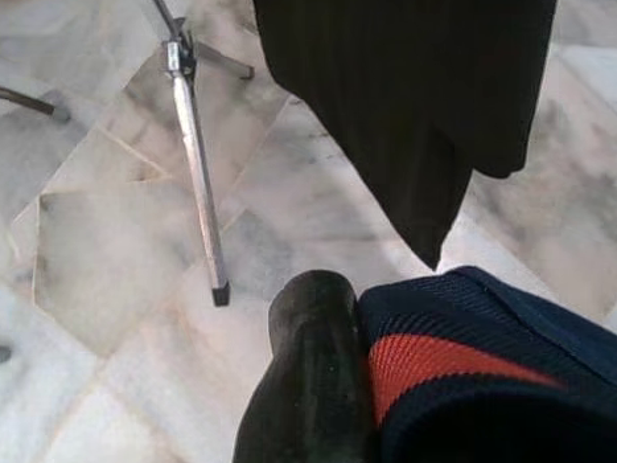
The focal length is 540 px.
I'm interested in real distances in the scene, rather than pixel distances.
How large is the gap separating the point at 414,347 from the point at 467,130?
1.208 ft

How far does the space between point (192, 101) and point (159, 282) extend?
0.318 m

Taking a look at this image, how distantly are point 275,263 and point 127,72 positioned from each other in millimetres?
515

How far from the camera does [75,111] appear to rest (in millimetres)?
1043

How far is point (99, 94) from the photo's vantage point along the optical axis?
3.468ft

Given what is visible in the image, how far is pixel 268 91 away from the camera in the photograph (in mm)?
1031

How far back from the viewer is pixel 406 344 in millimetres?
69

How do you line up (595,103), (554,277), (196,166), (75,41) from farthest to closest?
(75,41)
(595,103)
(554,277)
(196,166)

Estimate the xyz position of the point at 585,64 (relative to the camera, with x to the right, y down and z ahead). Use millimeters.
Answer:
(515, -310, 1007)

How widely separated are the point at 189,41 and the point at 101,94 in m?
0.450

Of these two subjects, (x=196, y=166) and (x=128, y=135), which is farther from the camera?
(x=128, y=135)

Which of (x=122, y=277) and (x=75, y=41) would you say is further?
(x=75, y=41)

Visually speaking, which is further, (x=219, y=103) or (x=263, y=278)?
(x=219, y=103)

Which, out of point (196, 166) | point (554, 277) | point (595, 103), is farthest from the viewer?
point (595, 103)

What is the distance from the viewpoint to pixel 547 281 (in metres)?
0.840

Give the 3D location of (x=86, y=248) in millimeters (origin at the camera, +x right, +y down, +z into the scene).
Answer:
(-374, 28, 917)

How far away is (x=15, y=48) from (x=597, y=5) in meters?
1.177

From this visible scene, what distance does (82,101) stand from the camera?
1.054m

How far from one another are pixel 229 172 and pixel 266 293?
23.4 cm

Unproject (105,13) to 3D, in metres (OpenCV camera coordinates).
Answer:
(-0.428, -0.458, 1.154)

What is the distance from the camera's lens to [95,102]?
3.443ft

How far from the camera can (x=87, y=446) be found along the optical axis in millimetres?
784

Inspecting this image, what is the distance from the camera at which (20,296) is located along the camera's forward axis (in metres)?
0.888
